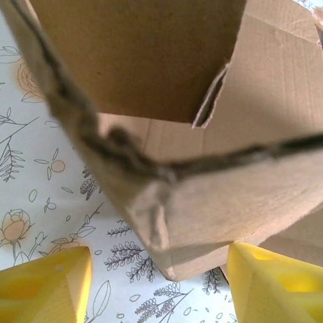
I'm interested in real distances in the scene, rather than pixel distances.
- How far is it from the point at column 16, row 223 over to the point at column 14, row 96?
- approx. 0.095 m
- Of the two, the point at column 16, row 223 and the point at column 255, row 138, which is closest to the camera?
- the point at column 16, row 223
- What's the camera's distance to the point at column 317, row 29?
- approx. 0.361 m
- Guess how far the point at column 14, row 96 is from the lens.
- approx. 0.192 m
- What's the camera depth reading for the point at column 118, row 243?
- approx. 0.175 m
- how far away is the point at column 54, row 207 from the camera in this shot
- approx. 0.171 m
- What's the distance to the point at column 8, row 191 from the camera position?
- approx. 0.166 m
